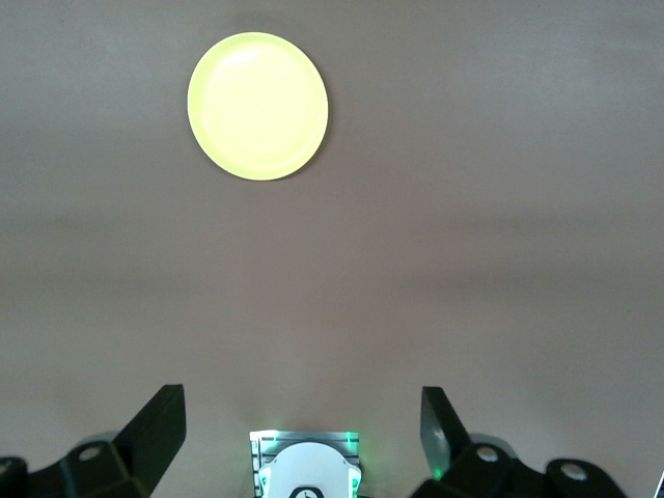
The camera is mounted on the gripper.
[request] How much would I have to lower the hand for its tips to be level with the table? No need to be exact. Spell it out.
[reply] four hundred forty millimetres
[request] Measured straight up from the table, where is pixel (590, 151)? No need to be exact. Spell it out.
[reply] zero millimetres
